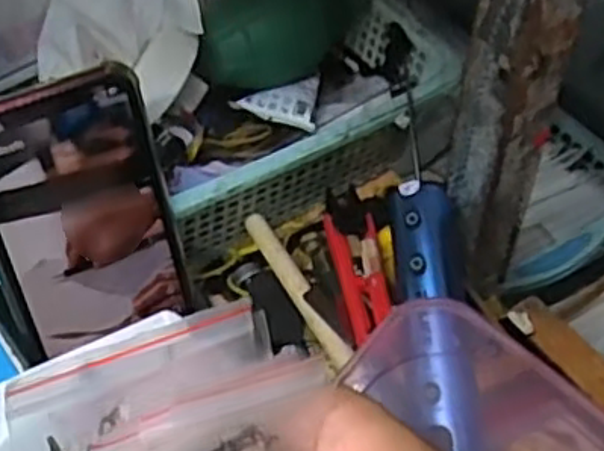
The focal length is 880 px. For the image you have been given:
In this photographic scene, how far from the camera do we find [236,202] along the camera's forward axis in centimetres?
43.0

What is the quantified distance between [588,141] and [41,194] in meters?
0.45

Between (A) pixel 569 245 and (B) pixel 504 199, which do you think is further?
(A) pixel 569 245

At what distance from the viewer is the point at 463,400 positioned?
0.37 metres

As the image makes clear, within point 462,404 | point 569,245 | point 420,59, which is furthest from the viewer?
point 569,245

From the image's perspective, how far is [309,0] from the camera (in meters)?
0.45

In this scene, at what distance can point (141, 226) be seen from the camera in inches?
14.56

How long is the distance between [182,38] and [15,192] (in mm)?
132

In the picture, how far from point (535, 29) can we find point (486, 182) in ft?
0.27

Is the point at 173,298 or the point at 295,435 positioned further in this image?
the point at 173,298

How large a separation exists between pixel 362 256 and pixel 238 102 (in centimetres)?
10.5

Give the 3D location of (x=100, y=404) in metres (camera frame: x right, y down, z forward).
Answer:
(-0.055, 0.049, 0.238)

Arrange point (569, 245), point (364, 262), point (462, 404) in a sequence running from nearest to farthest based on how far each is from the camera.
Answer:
point (462, 404)
point (364, 262)
point (569, 245)

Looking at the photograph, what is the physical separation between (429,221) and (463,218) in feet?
0.07

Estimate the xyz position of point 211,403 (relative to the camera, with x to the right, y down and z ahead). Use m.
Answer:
(-0.025, 0.049, 0.241)

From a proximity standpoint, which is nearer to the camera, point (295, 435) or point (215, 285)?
point (295, 435)

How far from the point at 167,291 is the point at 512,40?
0.589 ft

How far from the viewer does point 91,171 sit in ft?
1.15

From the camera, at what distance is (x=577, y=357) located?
422mm

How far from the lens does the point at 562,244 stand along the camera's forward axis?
0.60 m

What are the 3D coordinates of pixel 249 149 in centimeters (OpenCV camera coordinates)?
(-2.9, -4.2, 47.6)

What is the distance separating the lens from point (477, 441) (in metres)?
0.37

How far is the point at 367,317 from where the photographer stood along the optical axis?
0.40 metres
